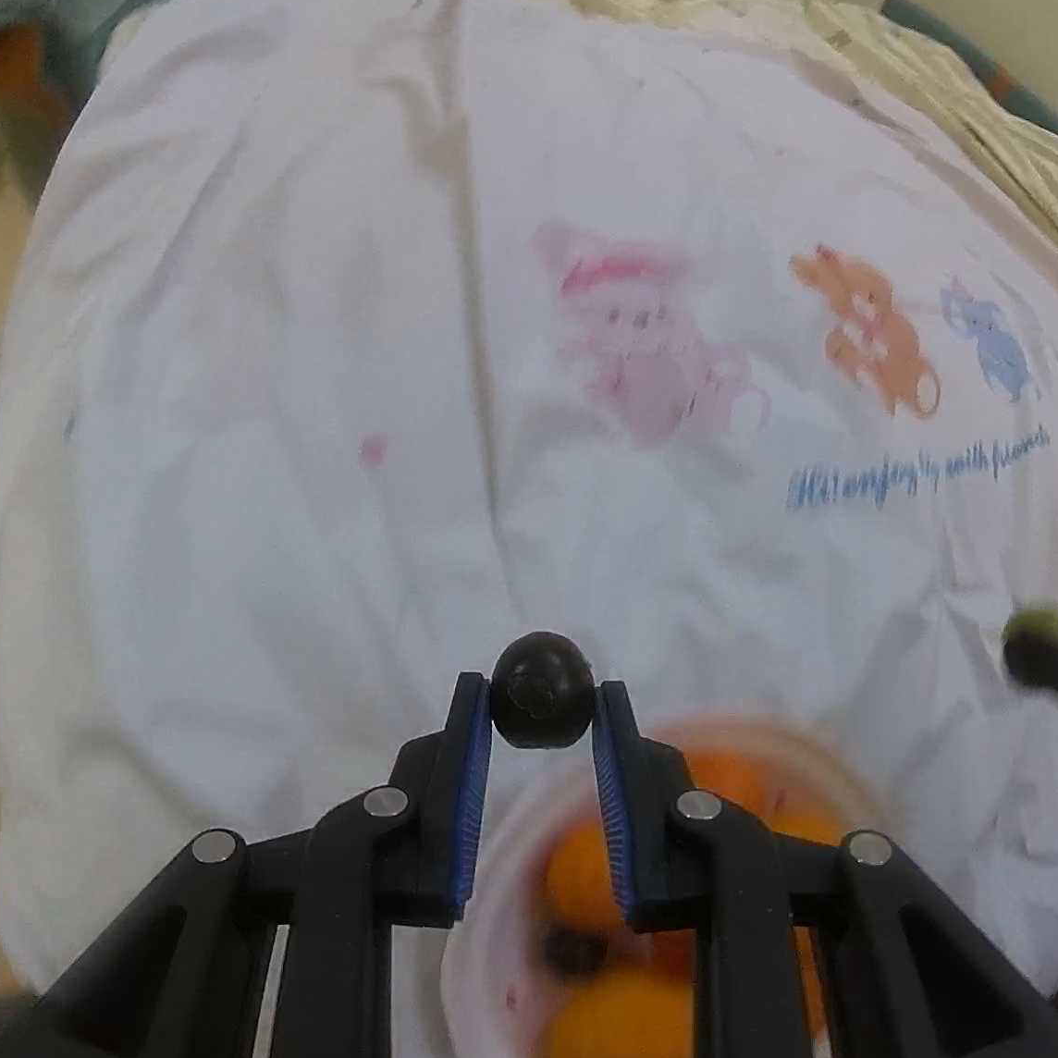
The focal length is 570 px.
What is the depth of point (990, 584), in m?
0.269
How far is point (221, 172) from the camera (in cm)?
25.1
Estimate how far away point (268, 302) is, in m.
0.232
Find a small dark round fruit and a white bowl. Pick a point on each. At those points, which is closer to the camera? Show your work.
Small dark round fruit: at (541, 699), depth ~ 11.7 cm
White bowl: at (472, 967), depth ~ 15.5 cm
Compare the depths: 11.7 < 15.5
Closer to the camera: small dark round fruit
